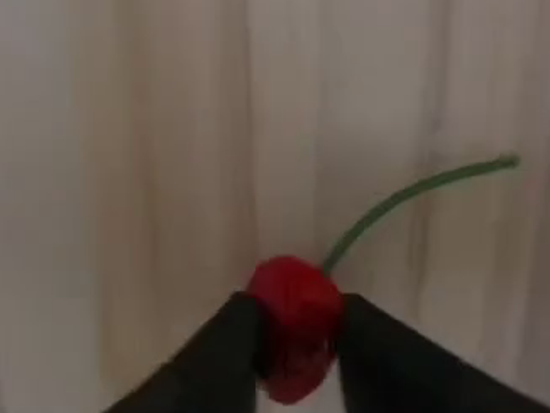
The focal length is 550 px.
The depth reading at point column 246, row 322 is 0.09 metres.
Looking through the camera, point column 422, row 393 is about 0.07 metres away.
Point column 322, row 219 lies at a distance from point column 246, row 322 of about 0.03 metres.
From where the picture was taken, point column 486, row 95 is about 0.11 metres away.
